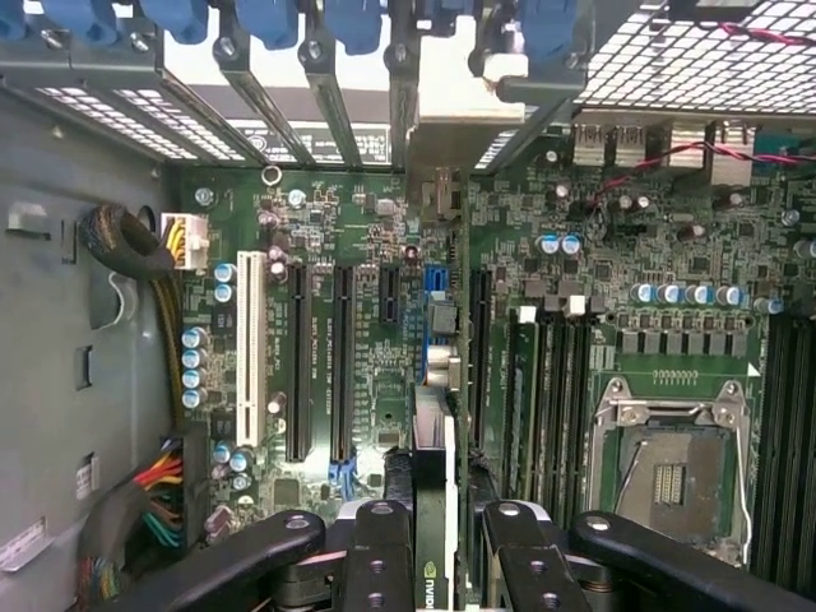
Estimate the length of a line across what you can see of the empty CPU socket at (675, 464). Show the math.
Actual size ~ 7.1 cm
Edges: (590, 461), (743, 468)
Apparent size = sqrt((743 - 590)**2 + (468 - 461)**2) = 153 px
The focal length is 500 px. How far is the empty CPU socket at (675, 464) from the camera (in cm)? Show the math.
Depth = focal length * actual size / apparent size = 500 * 7.1 / 153 = 23.2 cm
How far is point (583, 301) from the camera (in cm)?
21.4
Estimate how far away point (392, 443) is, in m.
0.24
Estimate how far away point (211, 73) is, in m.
0.13
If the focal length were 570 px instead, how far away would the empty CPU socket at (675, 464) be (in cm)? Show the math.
Depth = focal length * actual size / apparent size = 570 * 7.1 / 153 = 26.5 cm
